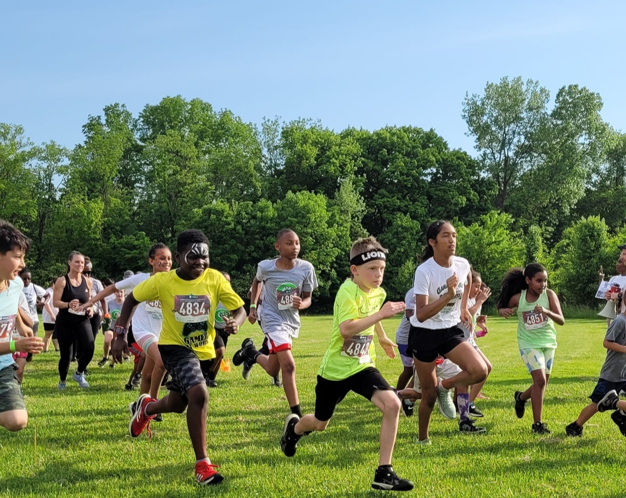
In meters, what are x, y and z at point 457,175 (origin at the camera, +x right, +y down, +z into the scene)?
(14.30, -7.24, 65.75)

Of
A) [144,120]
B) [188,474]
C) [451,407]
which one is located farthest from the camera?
[144,120]

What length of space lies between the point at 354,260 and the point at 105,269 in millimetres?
56757

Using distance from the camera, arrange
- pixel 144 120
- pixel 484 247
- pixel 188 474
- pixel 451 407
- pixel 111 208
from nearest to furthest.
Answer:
pixel 188 474 → pixel 451 407 → pixel 484 247 → pixel 111 208 → pixel 144 120

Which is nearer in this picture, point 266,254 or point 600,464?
point 600,464

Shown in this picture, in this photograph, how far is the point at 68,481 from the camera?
6.00 m

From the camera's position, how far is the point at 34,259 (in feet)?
196

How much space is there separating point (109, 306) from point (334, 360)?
37.8ft

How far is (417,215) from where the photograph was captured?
205 ft

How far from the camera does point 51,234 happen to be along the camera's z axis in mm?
58833

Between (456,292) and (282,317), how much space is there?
3070mm

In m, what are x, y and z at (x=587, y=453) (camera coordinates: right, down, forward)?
(2.86, 2.13, 6.77)

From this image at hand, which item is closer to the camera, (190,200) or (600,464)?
(600,464)

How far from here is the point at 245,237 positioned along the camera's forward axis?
55760mm

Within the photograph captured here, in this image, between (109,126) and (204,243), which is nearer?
(204,243)

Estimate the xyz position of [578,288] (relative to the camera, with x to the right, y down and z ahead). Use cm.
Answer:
(1923, 286, 4754)

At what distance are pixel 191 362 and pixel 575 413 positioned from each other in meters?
5.66

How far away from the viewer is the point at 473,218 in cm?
6547

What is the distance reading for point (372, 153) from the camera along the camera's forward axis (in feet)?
217

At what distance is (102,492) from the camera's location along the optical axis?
5.62 metres

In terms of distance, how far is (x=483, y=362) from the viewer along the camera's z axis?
276 inches

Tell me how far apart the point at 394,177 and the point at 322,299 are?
14006 mm

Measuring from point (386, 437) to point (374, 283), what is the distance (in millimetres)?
1324
